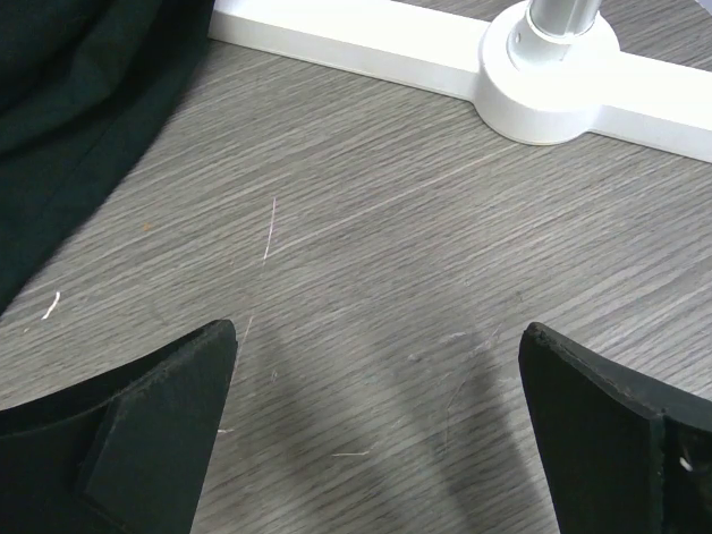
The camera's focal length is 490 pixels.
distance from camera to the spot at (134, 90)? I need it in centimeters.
21.3 centimetres
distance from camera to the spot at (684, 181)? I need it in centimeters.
19.8 centimetres
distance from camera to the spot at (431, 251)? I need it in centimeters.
19.6 centimetres
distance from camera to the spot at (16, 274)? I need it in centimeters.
20.1 centimetres
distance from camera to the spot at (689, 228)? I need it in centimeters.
19.0 centimetres
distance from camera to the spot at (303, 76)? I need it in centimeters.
23.5 centimetres
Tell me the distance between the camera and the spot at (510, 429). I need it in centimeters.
16.8 centimetres
